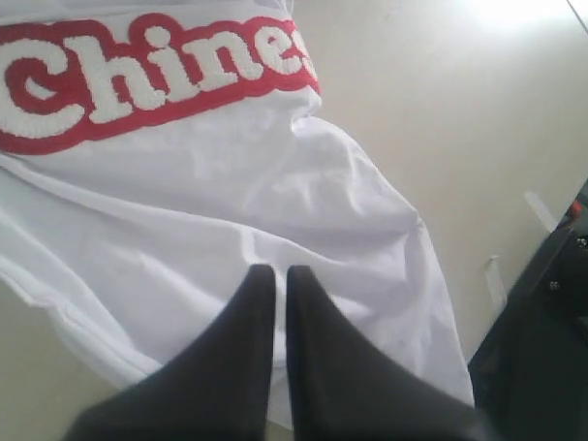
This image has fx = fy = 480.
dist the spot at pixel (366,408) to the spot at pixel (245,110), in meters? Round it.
My estimate is 0.34 m.

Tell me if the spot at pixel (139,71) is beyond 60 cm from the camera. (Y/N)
N

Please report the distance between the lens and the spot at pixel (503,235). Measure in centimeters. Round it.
Looks like 50 cm.

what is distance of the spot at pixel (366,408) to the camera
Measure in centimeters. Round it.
Its depth is about 6 cm.

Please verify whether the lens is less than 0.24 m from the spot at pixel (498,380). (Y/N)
N

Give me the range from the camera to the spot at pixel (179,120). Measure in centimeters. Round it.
About 36 cm.

